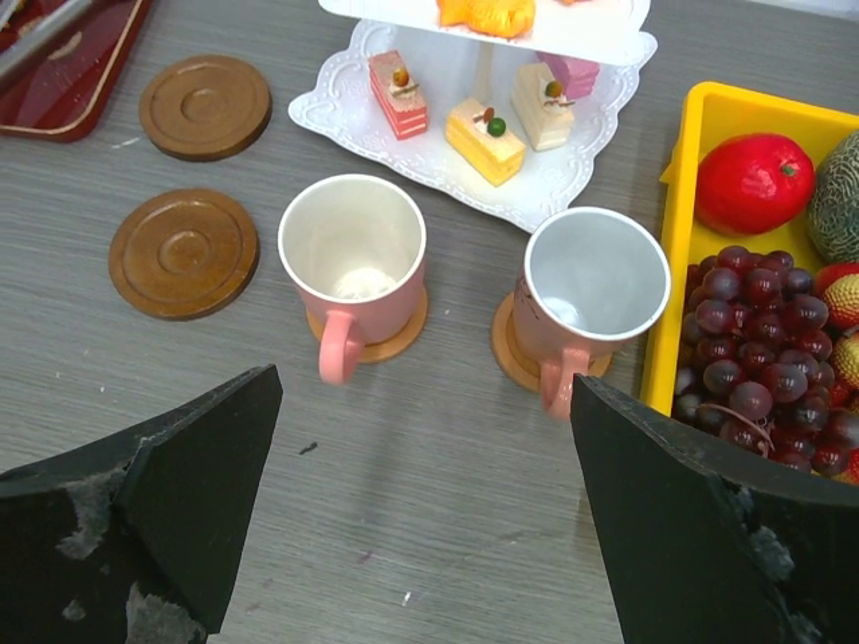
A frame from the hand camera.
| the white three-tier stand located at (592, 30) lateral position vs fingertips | 0.098 m to the right. |
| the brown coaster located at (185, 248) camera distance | 0.398 m. |
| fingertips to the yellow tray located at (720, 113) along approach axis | 0.311 m. |
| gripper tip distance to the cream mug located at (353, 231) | 0.210 m. |
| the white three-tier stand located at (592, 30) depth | 0.312 m. |
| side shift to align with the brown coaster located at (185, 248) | 0.185 m to the left. |
